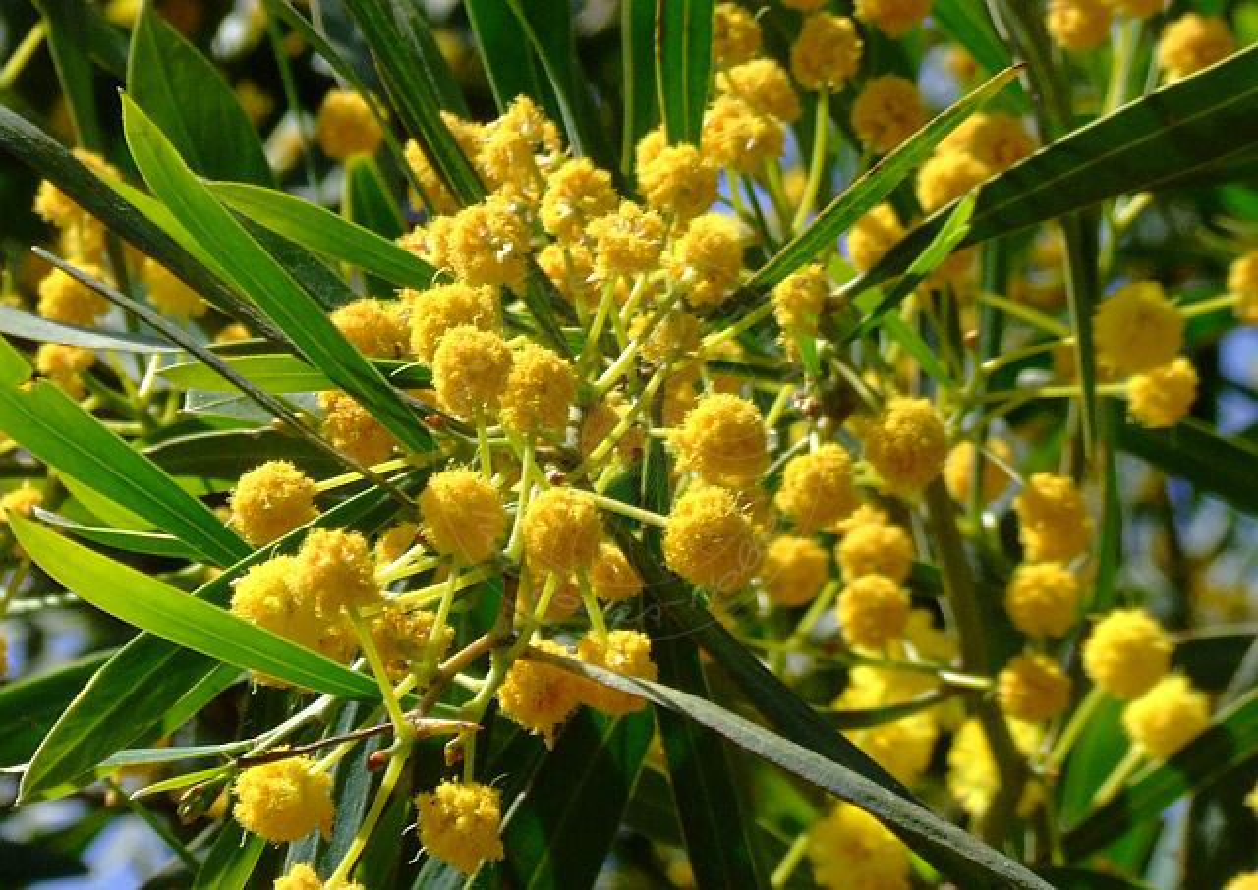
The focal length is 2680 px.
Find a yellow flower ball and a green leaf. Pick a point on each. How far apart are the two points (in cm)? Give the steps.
Yellow flower ball: pixel (712, 541), depth ≈ 24.3 cm
Green leaf: pixel (164, 665), depth ≈ 25.0 cm
Difference in the image plane ≈ 5.2 cm
Depth difference = 25.0 − 24.3 = 0.7 cm
Total distance = √(difference in the image plane² + depth difference²) = √(5.2² + 0.7²) = 5.2 cm
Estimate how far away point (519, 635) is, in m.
0.241
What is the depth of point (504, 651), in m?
0.242
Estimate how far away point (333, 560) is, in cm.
22.8
